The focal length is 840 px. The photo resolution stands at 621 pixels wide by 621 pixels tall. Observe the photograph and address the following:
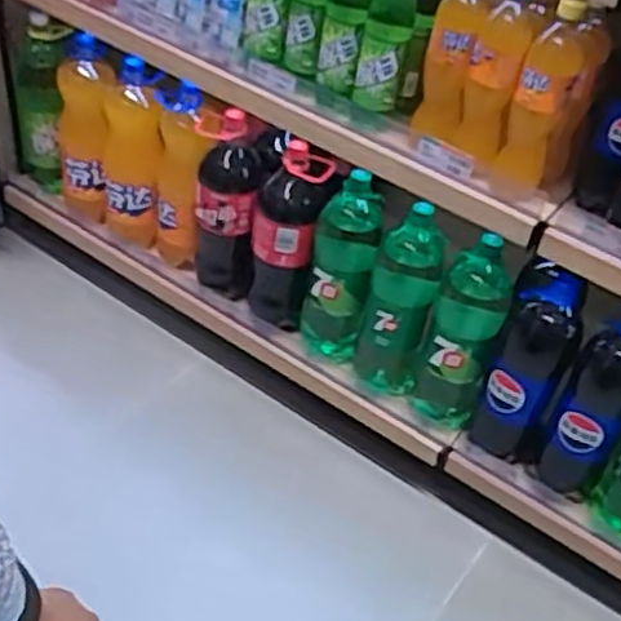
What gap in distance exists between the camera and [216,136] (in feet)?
4.514

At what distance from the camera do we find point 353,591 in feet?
4.034

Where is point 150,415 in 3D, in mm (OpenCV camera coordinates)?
(-281, 186, 1478)

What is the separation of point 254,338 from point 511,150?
570 mm

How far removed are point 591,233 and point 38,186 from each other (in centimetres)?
111.7

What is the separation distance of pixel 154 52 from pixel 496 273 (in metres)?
0.639

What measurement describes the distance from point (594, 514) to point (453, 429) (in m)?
0.243

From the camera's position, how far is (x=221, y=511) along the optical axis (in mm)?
1327

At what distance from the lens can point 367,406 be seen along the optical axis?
4.459 feet

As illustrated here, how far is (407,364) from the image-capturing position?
140.8 centimetres

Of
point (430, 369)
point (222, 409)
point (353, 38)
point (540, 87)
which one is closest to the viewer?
point (540, 87)

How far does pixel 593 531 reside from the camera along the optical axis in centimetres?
121.9

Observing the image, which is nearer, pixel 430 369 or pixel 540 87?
pixel 540 87

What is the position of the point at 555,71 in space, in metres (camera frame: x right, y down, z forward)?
(0.287, -0.277, 1.010)

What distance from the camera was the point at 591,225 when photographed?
1.062 metres

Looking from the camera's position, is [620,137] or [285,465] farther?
[285,465]

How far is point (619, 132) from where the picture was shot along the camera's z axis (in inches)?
41.46

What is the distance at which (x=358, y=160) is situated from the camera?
1.221 meters

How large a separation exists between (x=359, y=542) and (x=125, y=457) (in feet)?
1.371

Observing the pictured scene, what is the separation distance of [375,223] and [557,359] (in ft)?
1.155

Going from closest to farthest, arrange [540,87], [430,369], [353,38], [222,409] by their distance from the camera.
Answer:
[540,87]
[353,38]
[430,369]
[222,409]

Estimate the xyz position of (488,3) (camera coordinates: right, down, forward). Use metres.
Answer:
(0.224, -0.383, 1.093)

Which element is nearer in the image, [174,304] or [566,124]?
[566,124]
